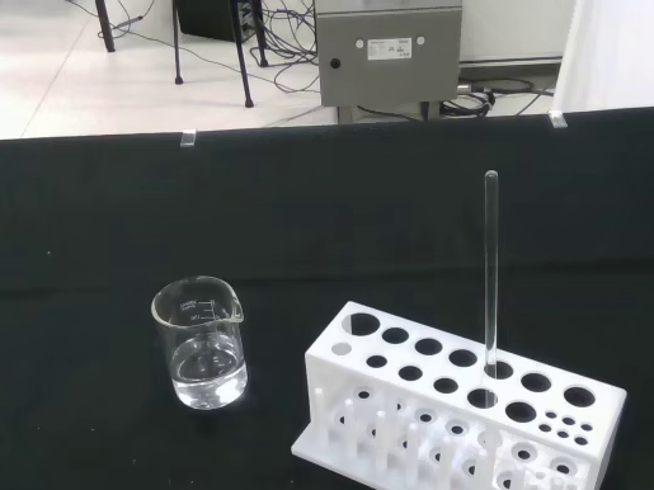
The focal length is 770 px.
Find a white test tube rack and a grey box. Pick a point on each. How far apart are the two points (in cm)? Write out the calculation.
White test tube rack: pixel (461, 425), depth ≈ 55.2 cm
Grey box: pixel (389, 52), depth ≈ 245.0 cm
Difference across the image ≈ 88.5 cm
Depth difference = 245.0 − 55.2 = 189.8 cm
Total distance = √(difference across the image² + depth difference²) = √(88.5² + 189.8²) = 209.4 cm
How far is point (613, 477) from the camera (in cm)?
60.7
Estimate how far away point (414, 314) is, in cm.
76.4
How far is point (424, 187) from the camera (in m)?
0.94
